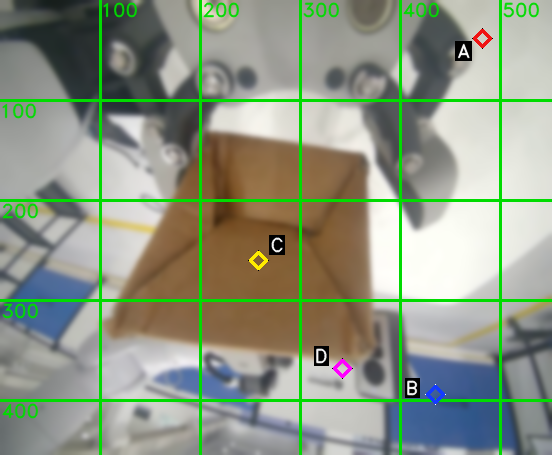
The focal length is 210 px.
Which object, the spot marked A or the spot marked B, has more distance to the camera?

spot marked B

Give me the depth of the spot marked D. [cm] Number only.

239

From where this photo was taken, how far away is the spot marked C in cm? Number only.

8

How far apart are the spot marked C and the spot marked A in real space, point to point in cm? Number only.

27

